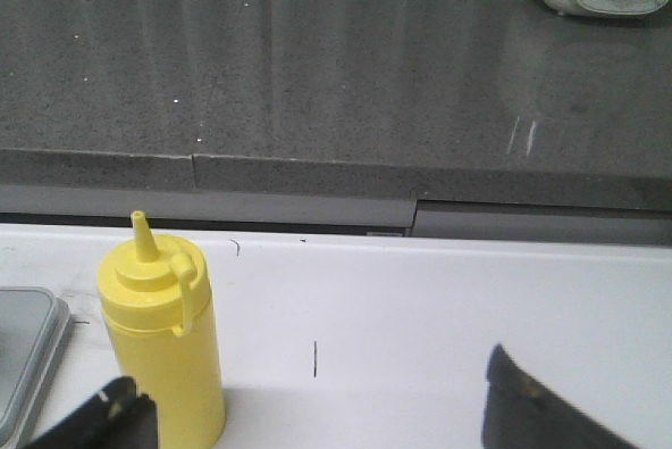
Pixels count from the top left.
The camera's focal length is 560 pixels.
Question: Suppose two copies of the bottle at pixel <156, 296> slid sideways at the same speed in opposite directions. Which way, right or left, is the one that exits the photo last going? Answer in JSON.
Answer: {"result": "right"}

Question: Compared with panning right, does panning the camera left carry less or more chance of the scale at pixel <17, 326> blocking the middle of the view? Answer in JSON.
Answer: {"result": "more"}

